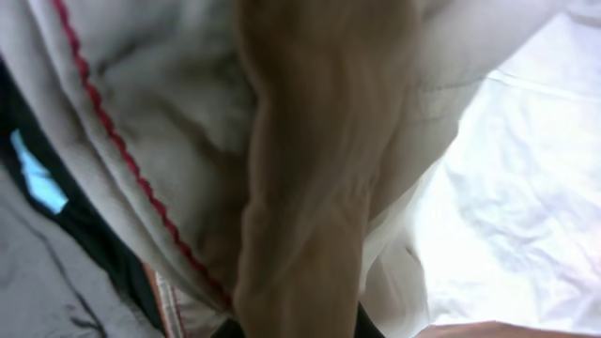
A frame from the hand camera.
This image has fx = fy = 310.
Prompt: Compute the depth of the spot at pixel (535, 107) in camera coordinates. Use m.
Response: Approximately 0.191 m

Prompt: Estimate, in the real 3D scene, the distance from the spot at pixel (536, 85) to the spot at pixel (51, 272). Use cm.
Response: Approximately 49.2 cm

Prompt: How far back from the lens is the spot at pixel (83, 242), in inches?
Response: Approximately 13.0 in

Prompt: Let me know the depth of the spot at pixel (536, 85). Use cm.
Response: Approximately 18.7 cm

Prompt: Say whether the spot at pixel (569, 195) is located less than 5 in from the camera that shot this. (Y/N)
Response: N

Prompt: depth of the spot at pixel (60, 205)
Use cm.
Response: Approximately 31.6 cm

